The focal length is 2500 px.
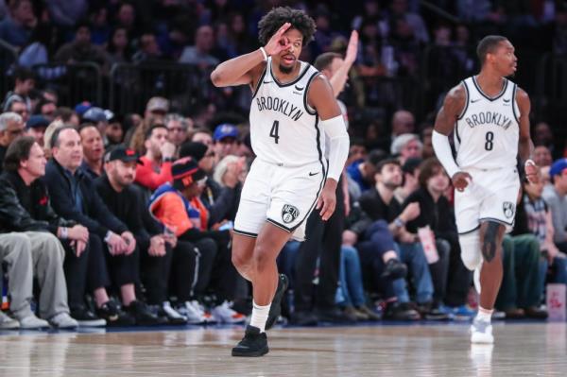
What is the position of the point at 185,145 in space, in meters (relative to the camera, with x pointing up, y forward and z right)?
(0.42, 24.89, -0.97)

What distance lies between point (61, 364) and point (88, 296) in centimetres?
801

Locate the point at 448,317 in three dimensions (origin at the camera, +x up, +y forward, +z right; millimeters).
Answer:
(-1410, 27453, 1810)

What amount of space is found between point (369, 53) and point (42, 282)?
56.8ft

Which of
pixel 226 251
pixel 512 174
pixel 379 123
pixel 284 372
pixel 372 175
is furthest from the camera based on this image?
pixel 379 123

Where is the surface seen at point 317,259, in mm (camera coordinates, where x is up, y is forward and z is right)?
(-669, 23609, 317)

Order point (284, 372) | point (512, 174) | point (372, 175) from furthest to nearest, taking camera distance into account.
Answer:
1. point (372, 175)
2. point (512, 174)
3. point (284, 372)

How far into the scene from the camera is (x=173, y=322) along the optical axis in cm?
2291

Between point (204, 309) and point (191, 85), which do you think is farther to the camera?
point (191, 85)

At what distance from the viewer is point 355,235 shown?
1039 inches

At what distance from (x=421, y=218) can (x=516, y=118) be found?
699 cm

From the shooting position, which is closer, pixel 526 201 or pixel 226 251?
pixel 226 251

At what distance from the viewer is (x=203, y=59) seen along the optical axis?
3356 cm

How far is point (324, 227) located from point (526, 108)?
3.44m

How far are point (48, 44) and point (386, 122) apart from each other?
23.0 feet

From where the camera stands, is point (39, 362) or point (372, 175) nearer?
point (39, 362)

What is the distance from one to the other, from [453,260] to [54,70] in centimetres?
565

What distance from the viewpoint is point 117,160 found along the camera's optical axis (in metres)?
22.4

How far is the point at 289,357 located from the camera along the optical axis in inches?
634

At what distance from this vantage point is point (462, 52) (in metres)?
38.6

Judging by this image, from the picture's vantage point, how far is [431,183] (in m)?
27.5

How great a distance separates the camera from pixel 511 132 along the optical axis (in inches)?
794

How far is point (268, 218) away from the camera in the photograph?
16.0m
